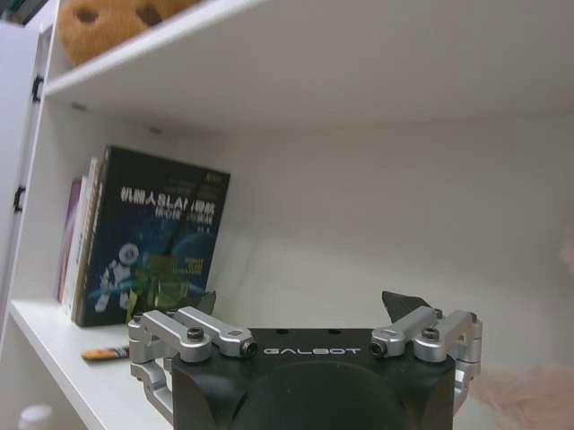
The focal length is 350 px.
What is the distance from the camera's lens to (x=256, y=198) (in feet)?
1.804

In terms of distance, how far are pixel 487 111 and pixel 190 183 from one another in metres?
0.413

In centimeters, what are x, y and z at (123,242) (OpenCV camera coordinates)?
(-23.2, 3.5, 50.9)

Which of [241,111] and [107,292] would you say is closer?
[241,111]

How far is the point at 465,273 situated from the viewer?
339 mm

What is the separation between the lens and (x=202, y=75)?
1.162 feet

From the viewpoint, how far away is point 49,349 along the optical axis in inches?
16.10

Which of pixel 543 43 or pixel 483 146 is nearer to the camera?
pixel 543 43

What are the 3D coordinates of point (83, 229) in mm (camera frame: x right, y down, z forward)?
(-294, 17, 516)

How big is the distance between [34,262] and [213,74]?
1.510 ft

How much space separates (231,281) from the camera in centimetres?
56.7

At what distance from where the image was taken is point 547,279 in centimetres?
29.5

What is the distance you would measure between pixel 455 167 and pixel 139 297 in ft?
1.444

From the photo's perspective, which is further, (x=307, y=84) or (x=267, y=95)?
(x=267, y=95)

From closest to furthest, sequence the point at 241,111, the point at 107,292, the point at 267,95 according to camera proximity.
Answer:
the point at 267,95 < the point at 241,111 < the point at 107,292

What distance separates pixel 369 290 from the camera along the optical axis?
0.405 metres

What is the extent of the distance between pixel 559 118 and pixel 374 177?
0.584 feet

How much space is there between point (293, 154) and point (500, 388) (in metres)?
0.374

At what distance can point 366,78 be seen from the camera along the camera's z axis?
296 millimetres

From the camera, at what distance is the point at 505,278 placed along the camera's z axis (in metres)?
0.316

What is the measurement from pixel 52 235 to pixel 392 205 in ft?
1.792

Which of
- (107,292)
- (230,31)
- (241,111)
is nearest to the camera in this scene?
(230,31)

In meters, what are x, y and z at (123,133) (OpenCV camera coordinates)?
(-0.296, -0.157, 0.650)
